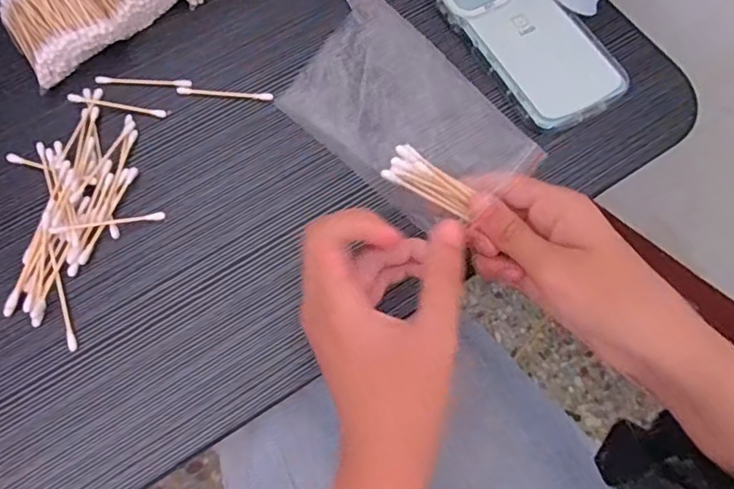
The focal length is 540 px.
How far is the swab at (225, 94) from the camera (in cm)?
38.8
